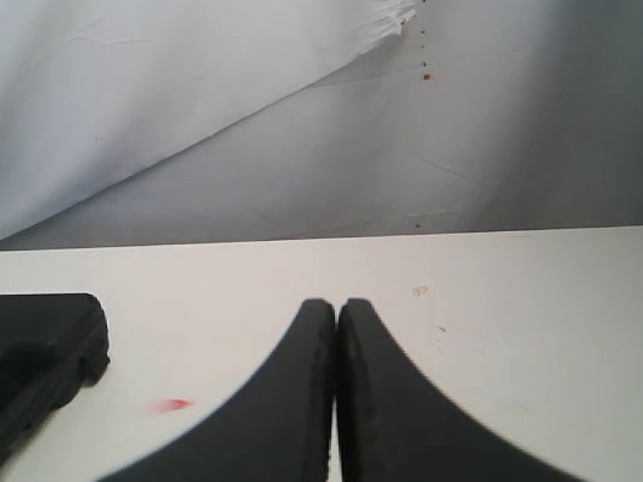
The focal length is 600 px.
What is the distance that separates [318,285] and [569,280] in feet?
0.817

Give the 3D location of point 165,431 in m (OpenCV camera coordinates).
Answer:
(-0.112, 0.136, 0.443)

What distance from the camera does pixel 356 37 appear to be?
88.3 cm

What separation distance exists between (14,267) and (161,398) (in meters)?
0.346

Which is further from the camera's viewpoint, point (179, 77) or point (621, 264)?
point (179, 77)

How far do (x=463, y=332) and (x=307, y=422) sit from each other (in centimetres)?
47.5

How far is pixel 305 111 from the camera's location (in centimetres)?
93.7

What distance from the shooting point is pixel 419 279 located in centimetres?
61.8

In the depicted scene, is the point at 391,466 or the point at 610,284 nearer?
the point at 391,466

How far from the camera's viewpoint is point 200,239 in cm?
105.4

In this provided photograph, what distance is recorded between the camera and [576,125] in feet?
3.030

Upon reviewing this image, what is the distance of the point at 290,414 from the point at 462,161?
92.6 cm

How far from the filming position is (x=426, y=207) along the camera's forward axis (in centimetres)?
99.9

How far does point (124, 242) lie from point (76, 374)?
618 millimetres

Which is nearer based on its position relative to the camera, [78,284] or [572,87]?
[78,284]

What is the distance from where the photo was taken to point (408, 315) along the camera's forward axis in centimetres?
55.8

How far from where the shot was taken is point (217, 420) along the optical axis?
74 mm

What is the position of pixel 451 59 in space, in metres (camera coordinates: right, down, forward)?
(0.196, -0.275, 0.891)

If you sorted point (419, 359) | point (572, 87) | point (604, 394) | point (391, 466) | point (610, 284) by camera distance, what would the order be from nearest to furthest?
point (391, 466) → point (604, 394) → point (419, 359) → point (610, 284) → point (572, 87)

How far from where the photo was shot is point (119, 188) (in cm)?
101.4

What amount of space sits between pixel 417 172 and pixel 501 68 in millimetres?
203

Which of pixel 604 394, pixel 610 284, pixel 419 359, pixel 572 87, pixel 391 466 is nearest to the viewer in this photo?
pixel 391 466

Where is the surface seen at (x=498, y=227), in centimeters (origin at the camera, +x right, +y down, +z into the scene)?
(29.7, -2.4, 100.6)
